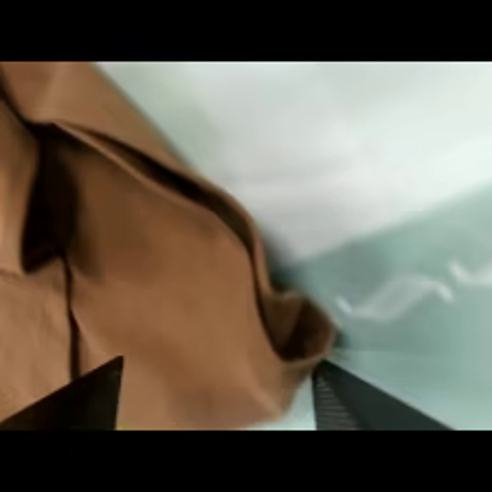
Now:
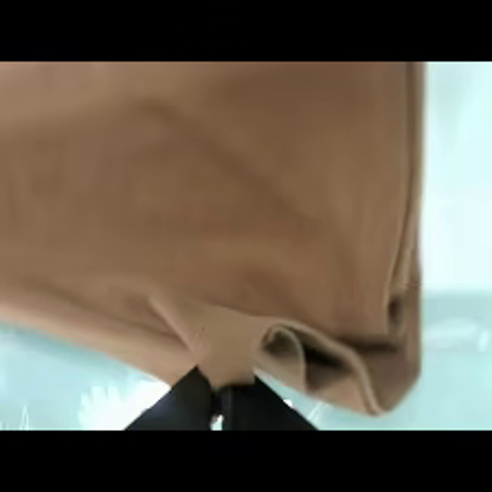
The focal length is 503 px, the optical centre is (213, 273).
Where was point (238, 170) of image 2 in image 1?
out of view
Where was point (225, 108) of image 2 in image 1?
out of view
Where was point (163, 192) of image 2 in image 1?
out of view
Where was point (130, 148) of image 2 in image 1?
out of view
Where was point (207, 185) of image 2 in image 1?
out of view
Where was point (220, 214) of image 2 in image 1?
out of view
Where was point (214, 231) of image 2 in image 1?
out of view
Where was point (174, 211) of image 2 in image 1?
out of view
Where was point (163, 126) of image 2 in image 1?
out of view
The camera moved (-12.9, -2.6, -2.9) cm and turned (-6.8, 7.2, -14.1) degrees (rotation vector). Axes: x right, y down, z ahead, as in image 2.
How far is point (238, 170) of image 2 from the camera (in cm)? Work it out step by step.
Match in image 1: out of view, so can't triangulate
Estimated depth ≈ 23.1 cm
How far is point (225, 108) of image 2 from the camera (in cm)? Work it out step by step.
Match in image 1: out of view, so can't triangulate
Estimated depth ≈ 22.3 cm
